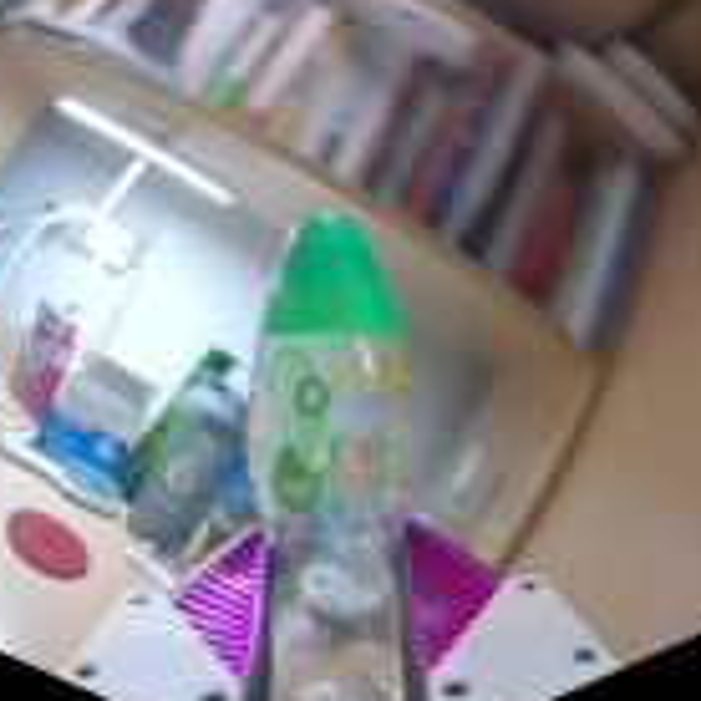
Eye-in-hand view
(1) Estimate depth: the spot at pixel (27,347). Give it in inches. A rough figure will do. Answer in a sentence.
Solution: Relative to the camera, the spot at pixel (27,347) sits at a depth of 21 inches.
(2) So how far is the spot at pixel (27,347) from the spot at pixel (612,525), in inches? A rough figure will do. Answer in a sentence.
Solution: distance from the spot at pixel (27,347) to the spot at pixel (612,525) is roughly 30 inches
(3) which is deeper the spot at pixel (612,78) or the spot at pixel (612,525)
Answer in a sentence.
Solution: From the camera's viewpoint, the farther of the spot at pixel (612,78) and the spot at pixel (612,525) is the spot at pixel (612,78).
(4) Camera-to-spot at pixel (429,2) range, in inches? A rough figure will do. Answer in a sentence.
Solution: The distance from the camera to the spot at pixel (429,2) comes out to 19 inches.
